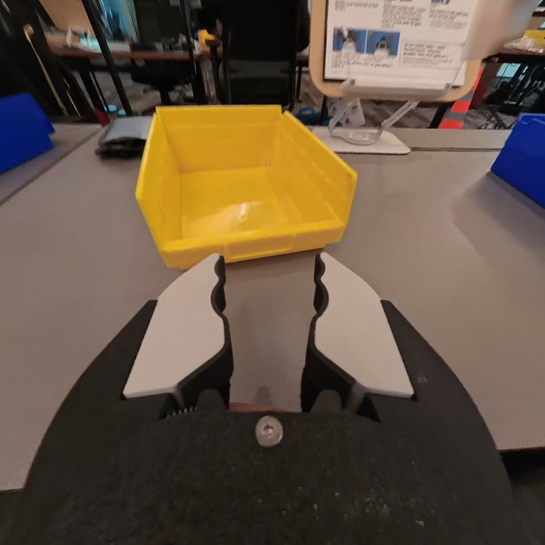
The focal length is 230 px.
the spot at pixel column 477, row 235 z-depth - 14 in.
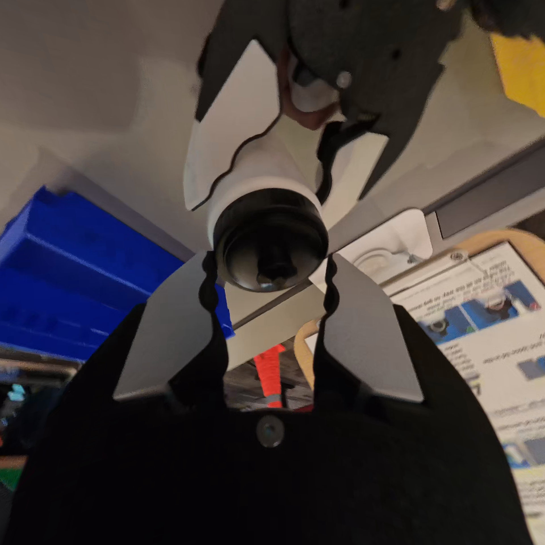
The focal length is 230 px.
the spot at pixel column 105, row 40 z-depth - 8 in.
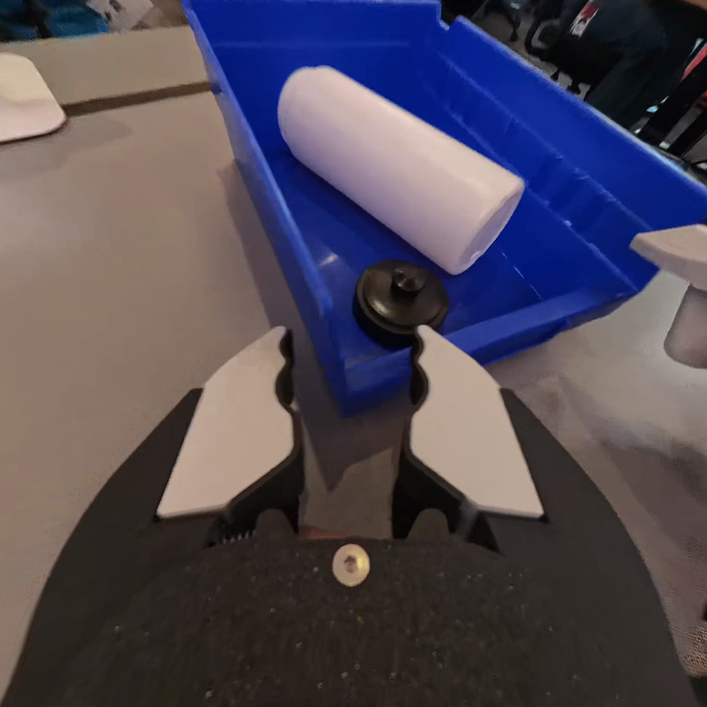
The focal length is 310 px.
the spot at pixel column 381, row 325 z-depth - 8 in.
